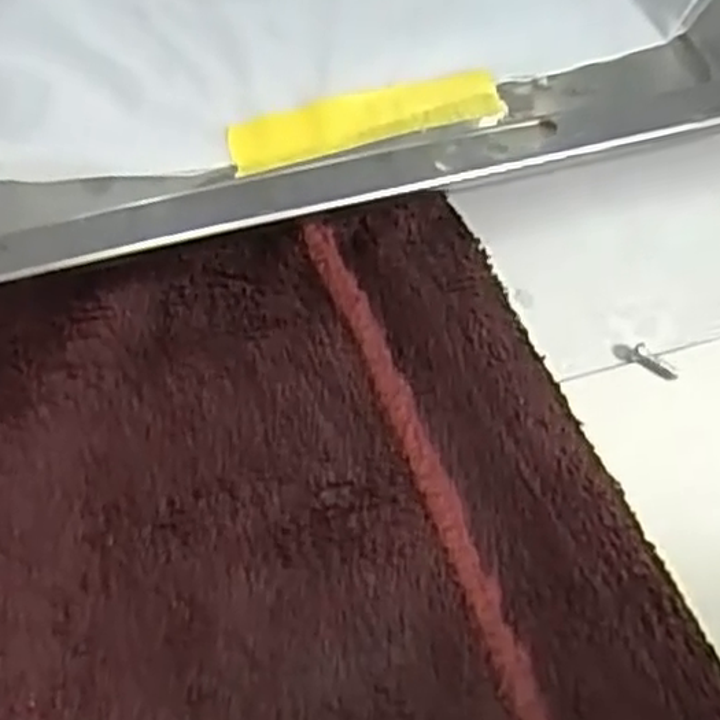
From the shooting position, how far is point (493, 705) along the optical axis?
0.143 m

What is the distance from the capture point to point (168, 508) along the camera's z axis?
6.04 inches

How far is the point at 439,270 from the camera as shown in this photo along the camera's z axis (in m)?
0.186

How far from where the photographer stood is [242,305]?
17.4cm

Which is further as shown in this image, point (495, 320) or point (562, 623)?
point (495, 320)

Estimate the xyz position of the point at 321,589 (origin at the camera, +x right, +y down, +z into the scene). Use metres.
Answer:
(-0.007, 0.036, 0.149)

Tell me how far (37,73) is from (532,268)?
128 millimetres

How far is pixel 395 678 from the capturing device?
145 mm

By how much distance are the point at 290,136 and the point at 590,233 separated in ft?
0.239

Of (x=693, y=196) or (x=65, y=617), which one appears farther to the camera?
(x=693, y=196)

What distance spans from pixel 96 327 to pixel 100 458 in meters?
0.026

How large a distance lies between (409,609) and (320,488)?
0.024m

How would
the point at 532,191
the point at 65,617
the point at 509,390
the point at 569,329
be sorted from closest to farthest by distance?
1. the point at 65,617
2. the point at 509,390
3. the point at 569,329
4. the point at 532,191

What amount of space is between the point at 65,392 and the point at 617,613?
0.097m

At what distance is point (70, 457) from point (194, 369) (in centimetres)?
2.8

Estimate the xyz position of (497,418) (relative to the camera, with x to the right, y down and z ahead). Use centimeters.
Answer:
(2.3, 1.0, 16.9)

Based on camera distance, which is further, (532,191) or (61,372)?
(532,191)

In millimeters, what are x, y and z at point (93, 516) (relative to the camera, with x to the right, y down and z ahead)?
(-45, 27, 150)

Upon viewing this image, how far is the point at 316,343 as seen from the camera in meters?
0.167

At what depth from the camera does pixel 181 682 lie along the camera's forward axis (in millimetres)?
140

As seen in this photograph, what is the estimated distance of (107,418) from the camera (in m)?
0.159

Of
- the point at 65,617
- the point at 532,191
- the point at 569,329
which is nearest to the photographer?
the point at 65,617

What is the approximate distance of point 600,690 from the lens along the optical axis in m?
0.149
